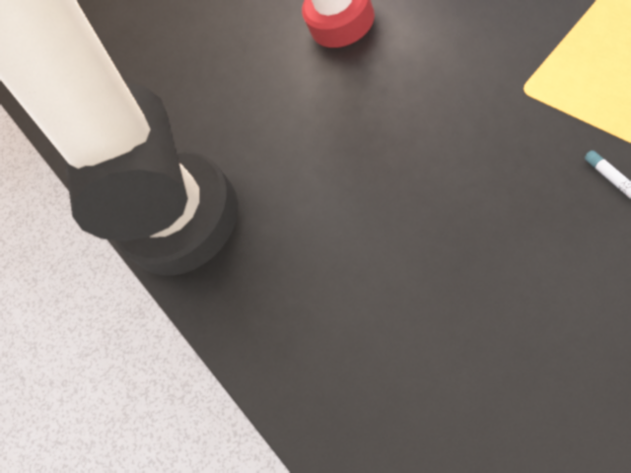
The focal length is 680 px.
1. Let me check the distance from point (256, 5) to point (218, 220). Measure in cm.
29.8
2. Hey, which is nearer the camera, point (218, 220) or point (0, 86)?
point (218, 220)
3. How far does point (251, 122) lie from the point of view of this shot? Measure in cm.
69.7
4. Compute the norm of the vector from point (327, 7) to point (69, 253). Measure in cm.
111.1
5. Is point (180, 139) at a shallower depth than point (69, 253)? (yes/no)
Yes.
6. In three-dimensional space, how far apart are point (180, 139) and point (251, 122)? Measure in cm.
8.1
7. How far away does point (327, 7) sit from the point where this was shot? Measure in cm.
67.3
